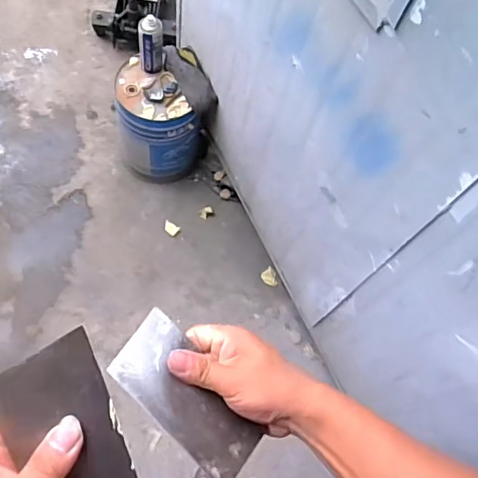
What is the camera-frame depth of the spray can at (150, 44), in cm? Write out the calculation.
Opposite edges: (150, 14), (150, 73)
Physical size across the line of sight ≈ 17.1 cm
Apparent size = 73 - 14 = 59 px
Focal length ≈ 500 px
Distance from the camera = focal length · physical size / apparent size = 500 · 17.1 / 59 = 144.9 cm
